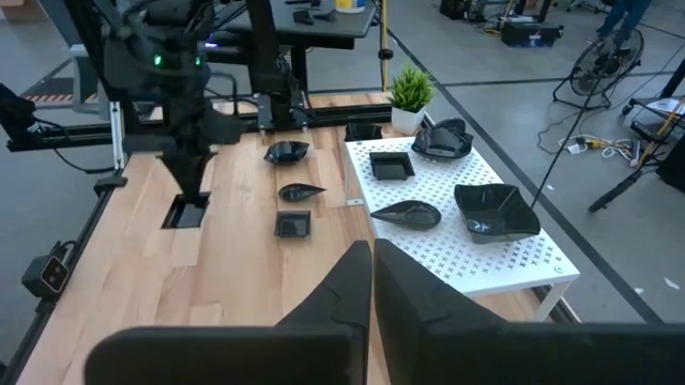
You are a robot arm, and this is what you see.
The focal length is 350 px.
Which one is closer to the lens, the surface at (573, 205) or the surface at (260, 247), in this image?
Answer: The surface at (260, 247)
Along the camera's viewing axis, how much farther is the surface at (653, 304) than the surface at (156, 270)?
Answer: About 100.1 cm
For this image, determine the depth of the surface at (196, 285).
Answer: About 54.1 cm
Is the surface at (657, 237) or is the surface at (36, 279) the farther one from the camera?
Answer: The surface at (657, 237)
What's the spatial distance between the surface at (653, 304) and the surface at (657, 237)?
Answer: About 50.3 cm
